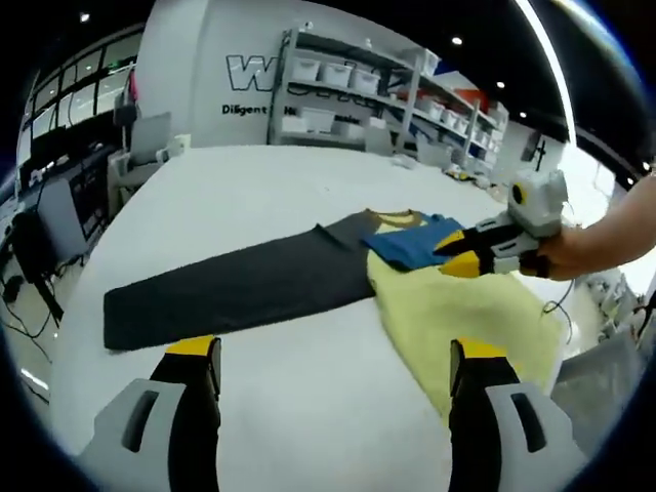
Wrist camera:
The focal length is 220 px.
Say how far pixel (397, 93) is from the broad white table at (256, 185).
Roughly 309 centimetres.
Give me the direct distance from pixel (453, 159) to pixel (256, 313).
roughly 403 centimetres
For this image, determine the depth of pixel (453, 159).
318 centimetres or so.
Tell me how far into the scene the broad white table at (256, 185) sits, measured from the camera.
Looks like 46 centimetres.
the camera and pixel (162, 164) more than 60 centimetres apart? True or false?
true
Compute the depth of pixel (189, 142) in camera coordinates.
Its depth is about 64 centimetres.
In this picture, how far from the camera is pixel (256, 313)?
Maybe 19 centimetres.
